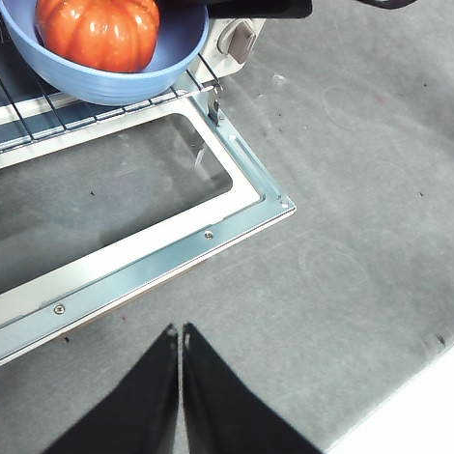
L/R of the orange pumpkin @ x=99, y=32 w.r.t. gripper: left
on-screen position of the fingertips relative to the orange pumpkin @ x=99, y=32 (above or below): below
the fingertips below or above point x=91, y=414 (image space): above
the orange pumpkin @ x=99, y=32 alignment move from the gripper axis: left: 0.052 m; up: 0.092 m
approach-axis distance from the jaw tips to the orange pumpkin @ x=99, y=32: 0.195 m
